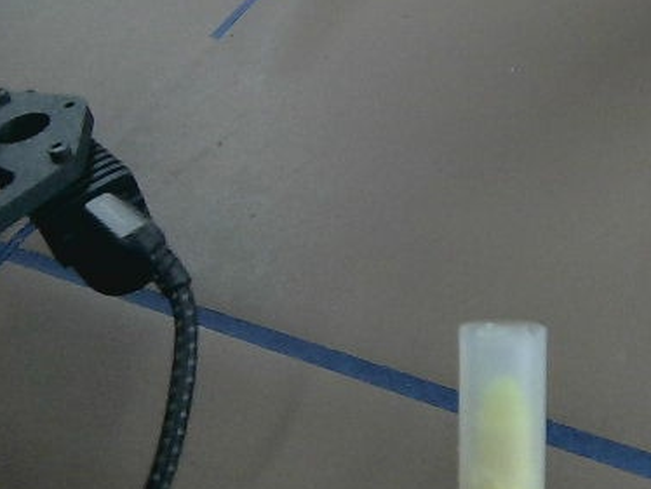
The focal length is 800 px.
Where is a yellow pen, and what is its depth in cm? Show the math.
Pixel: (503, 359)
Edges: (460, 471), (543, 471)
Apparent size = 543 − 460 = 83 px
Actual size ≈ 1.4 cm
Depth = focal length × actual size / apparent size = 800 × 1.4 / 83 = 13.5 cm
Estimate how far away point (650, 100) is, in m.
0.44
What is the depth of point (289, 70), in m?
0.53
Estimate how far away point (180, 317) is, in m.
0.19
